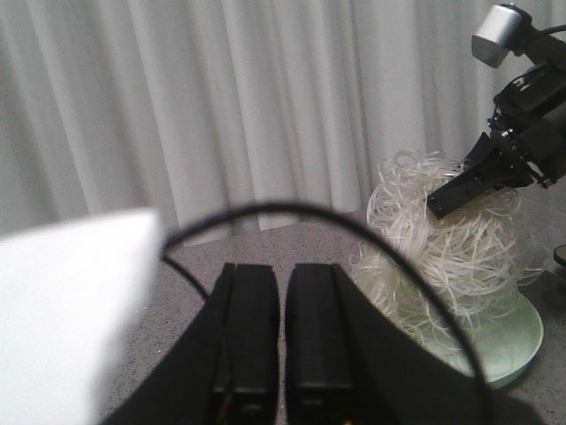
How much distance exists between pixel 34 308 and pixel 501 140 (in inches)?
13.02

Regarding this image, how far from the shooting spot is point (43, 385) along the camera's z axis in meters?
0.23

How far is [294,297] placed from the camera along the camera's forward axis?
10.4cm

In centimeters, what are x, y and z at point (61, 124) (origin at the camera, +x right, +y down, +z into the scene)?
(-34.3, -10.6, 67.5)

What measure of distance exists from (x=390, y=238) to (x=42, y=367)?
27.8 centimetres

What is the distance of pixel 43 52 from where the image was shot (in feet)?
2.06

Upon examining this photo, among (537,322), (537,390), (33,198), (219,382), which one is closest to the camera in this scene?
(219,382)

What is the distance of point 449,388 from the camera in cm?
6.7

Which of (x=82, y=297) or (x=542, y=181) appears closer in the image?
(x=82, y=297)

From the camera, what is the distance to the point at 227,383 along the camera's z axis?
0.240ft

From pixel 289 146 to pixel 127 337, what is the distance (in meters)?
0.40

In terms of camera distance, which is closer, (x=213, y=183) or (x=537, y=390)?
(x=537, y=390)

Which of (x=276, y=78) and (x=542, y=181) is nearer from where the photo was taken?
(x=542, y=181)

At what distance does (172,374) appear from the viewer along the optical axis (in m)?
0.07

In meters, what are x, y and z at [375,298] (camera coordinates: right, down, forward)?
(0.079, 0.091, 0.376)

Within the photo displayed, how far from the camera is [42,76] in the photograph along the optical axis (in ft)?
2.16

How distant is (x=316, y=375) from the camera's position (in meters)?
0.08

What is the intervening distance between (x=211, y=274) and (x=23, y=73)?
417 mm

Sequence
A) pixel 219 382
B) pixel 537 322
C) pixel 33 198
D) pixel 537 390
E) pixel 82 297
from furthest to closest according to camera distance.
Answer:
pixel 33 198
pixel 537 322
pixel 537 390
pixel 82 297
pixel 219 382

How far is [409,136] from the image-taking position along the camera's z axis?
73.3 centimetres

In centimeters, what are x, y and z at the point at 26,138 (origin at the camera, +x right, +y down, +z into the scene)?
(-40.9, -8.6, 69.4)

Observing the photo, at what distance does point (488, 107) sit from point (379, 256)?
1.558 ft

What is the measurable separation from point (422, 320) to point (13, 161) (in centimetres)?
64.6
